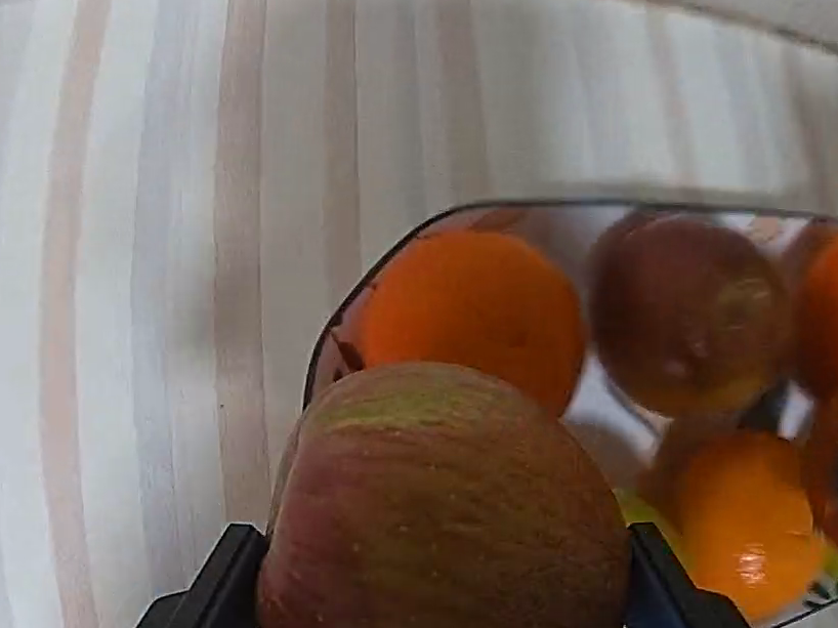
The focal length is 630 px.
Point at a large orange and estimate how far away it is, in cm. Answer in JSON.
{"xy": [475, 300], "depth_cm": 15.2}
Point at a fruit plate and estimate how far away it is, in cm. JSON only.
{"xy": [624, 434], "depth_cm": 21.4}
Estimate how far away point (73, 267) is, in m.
0.188
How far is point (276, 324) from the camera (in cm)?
20.1
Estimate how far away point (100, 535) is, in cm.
18.1
